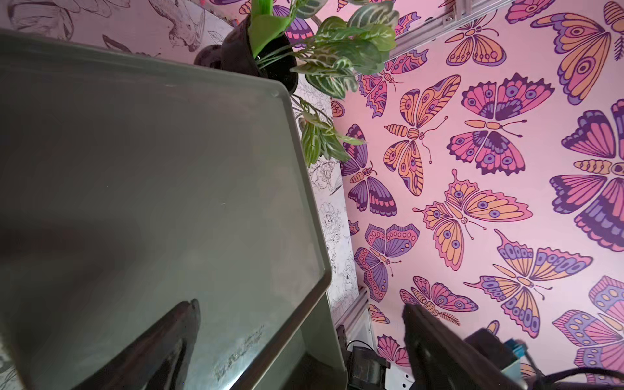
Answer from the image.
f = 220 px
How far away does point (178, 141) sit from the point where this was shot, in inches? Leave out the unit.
5.0
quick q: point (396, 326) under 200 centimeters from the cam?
yes
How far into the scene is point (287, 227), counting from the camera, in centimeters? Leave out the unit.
19.7
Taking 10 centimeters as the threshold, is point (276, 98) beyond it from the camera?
yes
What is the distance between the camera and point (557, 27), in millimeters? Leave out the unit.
470
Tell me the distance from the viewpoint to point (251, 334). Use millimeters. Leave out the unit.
154
